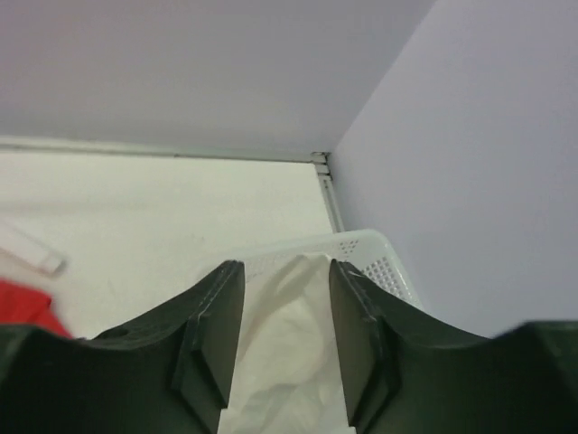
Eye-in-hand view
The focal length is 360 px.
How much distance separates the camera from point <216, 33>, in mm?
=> It's roughly 517 mm from the lens.
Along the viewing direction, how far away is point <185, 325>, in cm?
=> It's 7.6 cm away.
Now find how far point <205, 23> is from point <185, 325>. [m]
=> It's about 0.528 m.
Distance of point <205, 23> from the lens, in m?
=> 0.502 m.
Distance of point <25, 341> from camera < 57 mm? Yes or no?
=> yes
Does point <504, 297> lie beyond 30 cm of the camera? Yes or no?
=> yes
